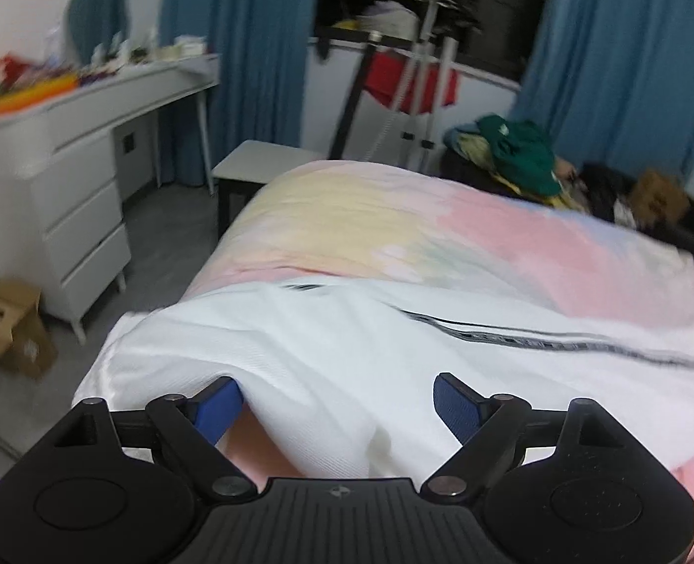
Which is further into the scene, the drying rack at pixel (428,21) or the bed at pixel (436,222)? The drying rack.
